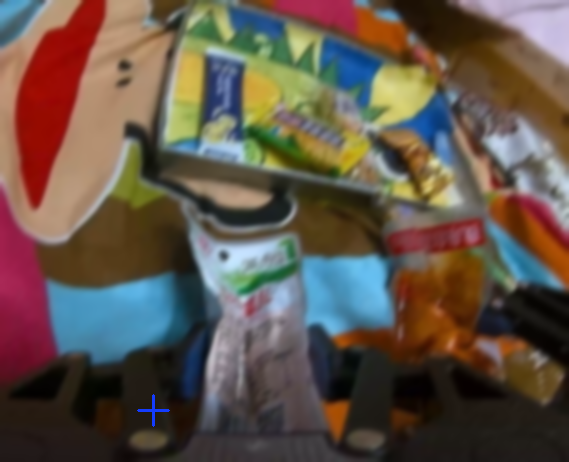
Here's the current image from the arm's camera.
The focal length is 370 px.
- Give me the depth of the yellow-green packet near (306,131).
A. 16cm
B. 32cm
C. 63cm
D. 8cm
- B. 32cm
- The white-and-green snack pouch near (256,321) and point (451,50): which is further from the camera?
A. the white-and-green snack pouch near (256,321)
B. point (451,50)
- B. point (451,50)
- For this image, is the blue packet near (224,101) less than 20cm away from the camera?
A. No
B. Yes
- A. No
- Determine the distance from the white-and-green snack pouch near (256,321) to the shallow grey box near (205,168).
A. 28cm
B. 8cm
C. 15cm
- C. 15cm
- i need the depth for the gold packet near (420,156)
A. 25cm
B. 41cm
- B. 41cm
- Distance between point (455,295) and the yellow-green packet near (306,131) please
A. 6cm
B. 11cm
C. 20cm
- C. 20cm
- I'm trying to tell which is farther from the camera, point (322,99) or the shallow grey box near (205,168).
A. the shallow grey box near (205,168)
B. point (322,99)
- B. point (322,99)
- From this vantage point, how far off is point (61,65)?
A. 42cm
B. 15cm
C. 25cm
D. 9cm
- C. 25cm
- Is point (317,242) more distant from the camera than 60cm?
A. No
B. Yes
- A. No
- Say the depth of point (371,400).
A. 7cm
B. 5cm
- A. 7cm
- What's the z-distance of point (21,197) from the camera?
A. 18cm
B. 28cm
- A. 18cm
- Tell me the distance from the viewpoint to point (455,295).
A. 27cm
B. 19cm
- B. 19cm
